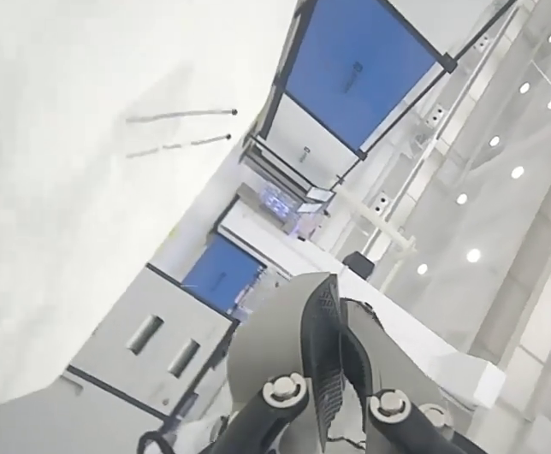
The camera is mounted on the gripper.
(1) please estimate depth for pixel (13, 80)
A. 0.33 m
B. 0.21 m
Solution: B
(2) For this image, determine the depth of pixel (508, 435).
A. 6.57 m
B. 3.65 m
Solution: B
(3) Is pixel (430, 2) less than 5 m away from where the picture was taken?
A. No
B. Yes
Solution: B
